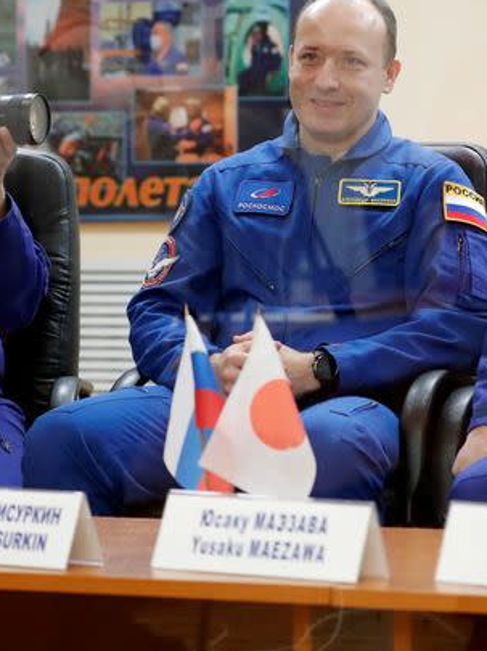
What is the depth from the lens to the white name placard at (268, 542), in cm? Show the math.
Opposite edges: (156, 533), (384, 549)
Real size across the line of sight ~ 34.6 cm
Apparent size = sqrt((384 - 156)**2 + (549 - 533)**2) = 229 px
Focal length ~ 3390 px
Depth = focal length * real size / apparent size = 3390 * 34.6 / 229 = 512.2 cm
